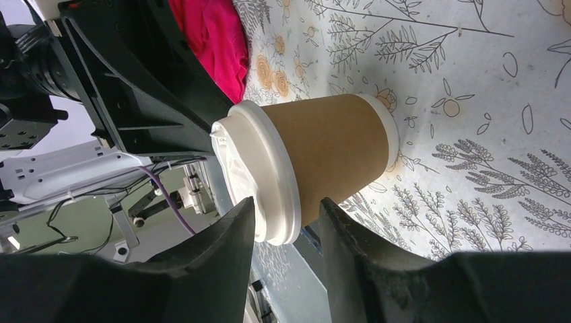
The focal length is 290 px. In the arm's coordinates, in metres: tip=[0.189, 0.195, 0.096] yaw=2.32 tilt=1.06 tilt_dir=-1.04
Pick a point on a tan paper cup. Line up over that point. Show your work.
Tan paper cup: pixel (304, 151)
Where the gripper would land: (286, 200)
Gap right in the image ≈ -0.011 m (measured parallel to the ground, though from here the point appears right of the landing spot)
Gap up in the image ≈ 0.017 m
Image right, in the arm's axes = (cos(yaw), sin(yaw)) = (cos(2.32), sin(2.32)) = (-0.681, 0.732)
Image up, in the arm's axes = (-sin(yaw), cos(yaw)) = (-0.732, -0.681)
Move = gap right · image right + gap up · image up = -0.011 · (-0.681, 0.732) + 0.017 · (-0.732, -0.681) = (-0.005, -0.020) m
Goal = tip + move = (0.189, 0.195) + (-0.005, -0.020) = (0.184, 0.175) m
Length of the move = √((-0.005)² + (-0.020)²) = 0.021 m
Lined up before the move (within 0.02 m)? 0.021 ≥ 0.02, so no
